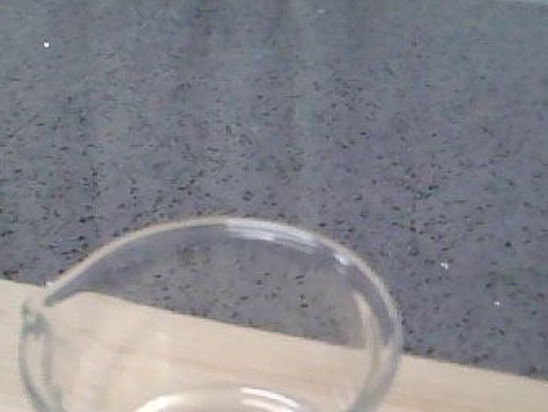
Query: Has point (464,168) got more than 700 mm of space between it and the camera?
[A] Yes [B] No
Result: B
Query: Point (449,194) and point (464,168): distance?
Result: 20 mm
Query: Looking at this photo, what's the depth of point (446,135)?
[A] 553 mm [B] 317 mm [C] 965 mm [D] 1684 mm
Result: B
